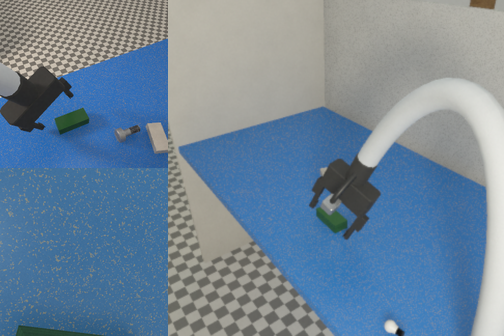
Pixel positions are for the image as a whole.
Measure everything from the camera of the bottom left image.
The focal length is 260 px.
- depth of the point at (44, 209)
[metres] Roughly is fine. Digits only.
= 0.14
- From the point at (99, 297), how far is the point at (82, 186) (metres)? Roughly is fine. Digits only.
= 0.07
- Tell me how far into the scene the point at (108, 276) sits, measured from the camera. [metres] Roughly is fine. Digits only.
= 0.17
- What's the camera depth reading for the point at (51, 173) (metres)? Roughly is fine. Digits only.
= 0.14
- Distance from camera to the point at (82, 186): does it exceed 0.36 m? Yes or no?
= No.
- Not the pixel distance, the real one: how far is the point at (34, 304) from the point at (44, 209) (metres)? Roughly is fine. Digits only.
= 0.06
